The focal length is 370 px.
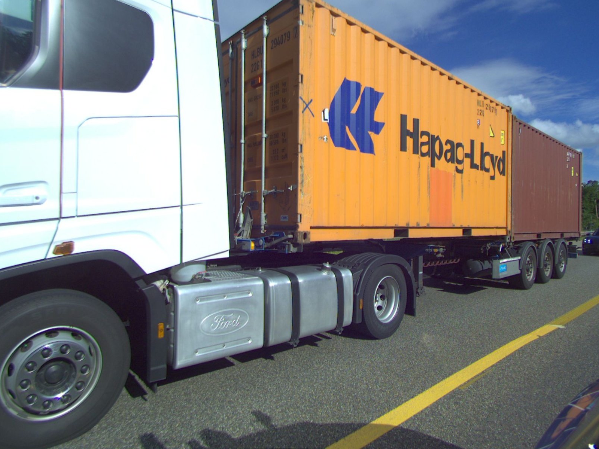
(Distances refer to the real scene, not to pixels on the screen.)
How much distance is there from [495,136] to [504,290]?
11.0 ft

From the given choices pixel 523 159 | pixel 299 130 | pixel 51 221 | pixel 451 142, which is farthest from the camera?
pixel 523 159

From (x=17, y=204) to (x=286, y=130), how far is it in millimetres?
2667

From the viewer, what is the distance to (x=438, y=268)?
8.79 metres

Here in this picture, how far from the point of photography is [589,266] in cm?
1321

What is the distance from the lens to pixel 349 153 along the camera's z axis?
4.42 meters

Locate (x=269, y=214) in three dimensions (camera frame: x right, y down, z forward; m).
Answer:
(-0.35, -0.12, 4.32)

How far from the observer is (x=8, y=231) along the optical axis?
219cm

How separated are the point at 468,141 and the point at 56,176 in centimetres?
625

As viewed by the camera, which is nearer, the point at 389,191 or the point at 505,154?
the point at 389,191

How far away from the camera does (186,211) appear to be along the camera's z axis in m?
2.99

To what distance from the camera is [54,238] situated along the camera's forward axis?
233 cm

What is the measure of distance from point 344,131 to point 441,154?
2252mm

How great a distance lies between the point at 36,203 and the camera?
7.44ft

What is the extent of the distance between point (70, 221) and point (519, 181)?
8536 mm

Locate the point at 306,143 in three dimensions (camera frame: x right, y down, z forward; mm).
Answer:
(64, -819, 3901)

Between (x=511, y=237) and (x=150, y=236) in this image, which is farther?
(x=511, y=237)

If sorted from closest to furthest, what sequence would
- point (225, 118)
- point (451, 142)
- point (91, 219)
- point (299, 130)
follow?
point (91, 219) → point (225, 118) → point (299, 130) → point (451, 142)

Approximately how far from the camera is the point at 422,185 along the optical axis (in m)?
5.55

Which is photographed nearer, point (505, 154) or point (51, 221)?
point (51, 221)

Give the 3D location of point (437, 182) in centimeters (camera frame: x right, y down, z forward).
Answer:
(210, -63, 580)

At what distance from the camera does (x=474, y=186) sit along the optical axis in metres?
6.75

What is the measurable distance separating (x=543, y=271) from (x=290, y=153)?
8482 mm
